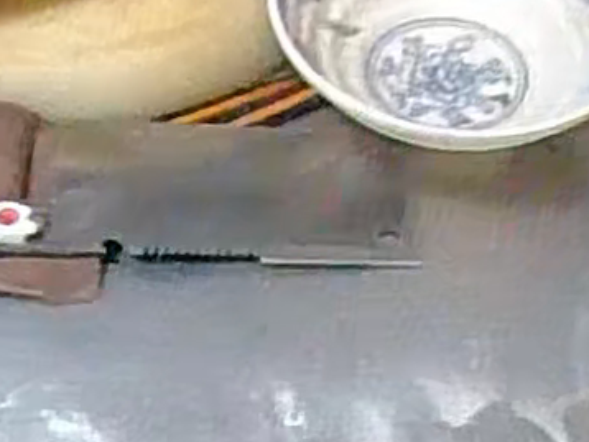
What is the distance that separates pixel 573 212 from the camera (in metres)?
0.62

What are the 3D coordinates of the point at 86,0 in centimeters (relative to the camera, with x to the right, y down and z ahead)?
(-12.1, -12.8, 67.7)

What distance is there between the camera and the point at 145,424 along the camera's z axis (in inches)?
21.45

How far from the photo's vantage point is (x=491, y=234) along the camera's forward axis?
62.2cm

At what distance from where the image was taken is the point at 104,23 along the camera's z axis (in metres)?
0.67

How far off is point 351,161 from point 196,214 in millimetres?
92

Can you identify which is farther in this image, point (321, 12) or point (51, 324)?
point (321, 12)

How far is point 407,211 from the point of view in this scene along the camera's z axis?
0.63 metres

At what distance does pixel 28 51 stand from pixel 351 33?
0.612 ft

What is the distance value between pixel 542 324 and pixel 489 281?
0.118 feet

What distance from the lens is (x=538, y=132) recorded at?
1.967 feet

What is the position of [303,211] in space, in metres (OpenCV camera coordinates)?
(0.005, -0.005, 0.632)

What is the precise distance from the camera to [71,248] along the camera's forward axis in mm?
609

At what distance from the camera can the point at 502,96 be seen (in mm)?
677

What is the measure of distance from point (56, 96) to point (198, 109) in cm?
8.2

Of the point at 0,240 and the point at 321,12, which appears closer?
the point at 0,240

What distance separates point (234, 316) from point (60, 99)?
0.18 metres

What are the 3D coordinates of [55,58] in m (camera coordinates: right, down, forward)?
(-0.136, -0.093, 0.662)

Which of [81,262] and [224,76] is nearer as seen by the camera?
[81,262]

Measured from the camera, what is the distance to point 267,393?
558 millimetres

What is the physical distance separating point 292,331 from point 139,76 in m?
0.19
